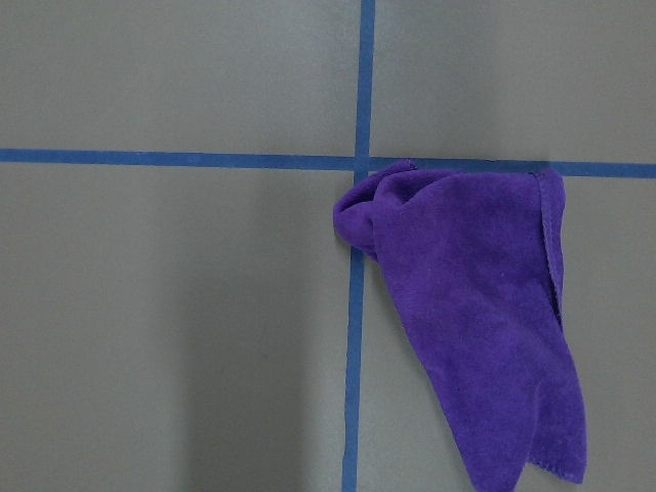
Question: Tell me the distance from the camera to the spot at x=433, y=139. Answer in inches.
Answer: 13.4 inches.

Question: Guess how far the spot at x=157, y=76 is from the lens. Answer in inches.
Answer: 13.8 inches.

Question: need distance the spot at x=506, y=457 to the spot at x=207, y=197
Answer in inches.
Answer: 10.8 inches.

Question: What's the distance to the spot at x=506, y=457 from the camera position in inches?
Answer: 12.4 inches.

